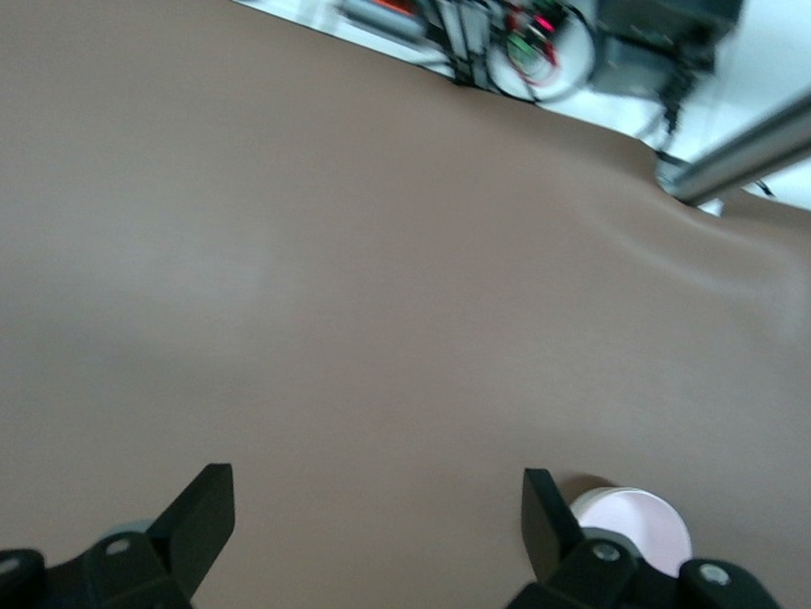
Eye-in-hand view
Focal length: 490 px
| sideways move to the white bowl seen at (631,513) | Right by 23.8 cm |
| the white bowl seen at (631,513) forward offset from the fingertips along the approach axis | 32.3 cm |
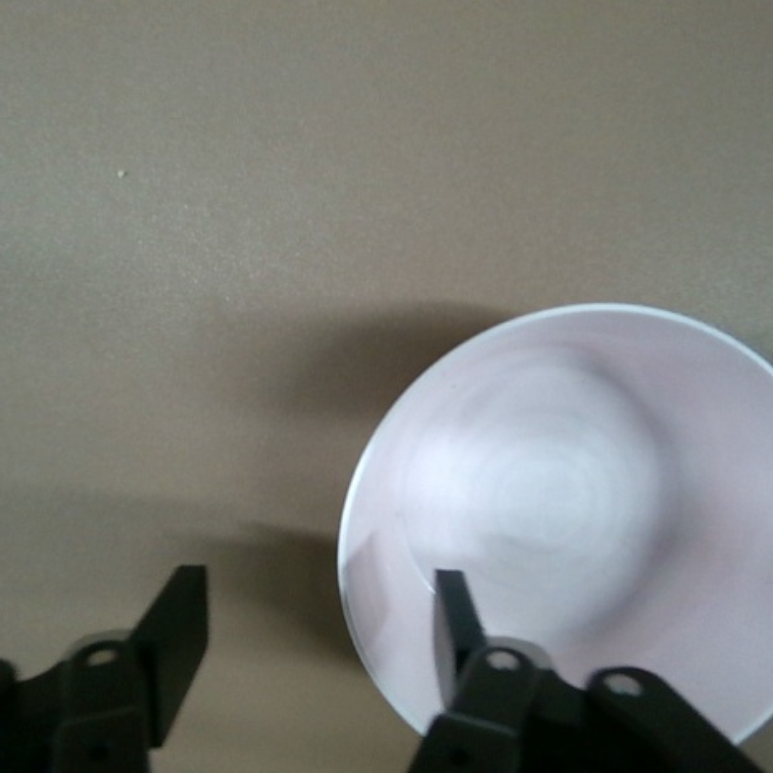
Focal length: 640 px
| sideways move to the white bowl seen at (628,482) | Right by 8.9 cm |
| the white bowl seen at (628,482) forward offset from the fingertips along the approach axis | 2.6 cm |
